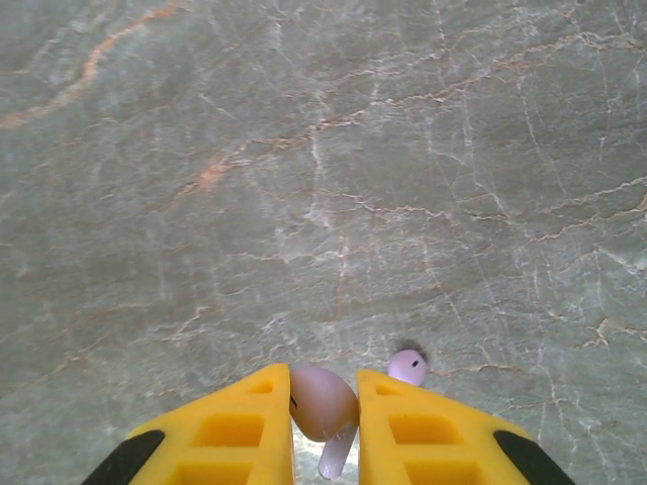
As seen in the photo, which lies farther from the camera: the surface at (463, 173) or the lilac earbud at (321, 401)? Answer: The surface at (463, 173)
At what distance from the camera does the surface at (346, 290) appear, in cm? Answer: 18.7 cm
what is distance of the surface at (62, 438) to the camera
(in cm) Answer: 24.9 cm
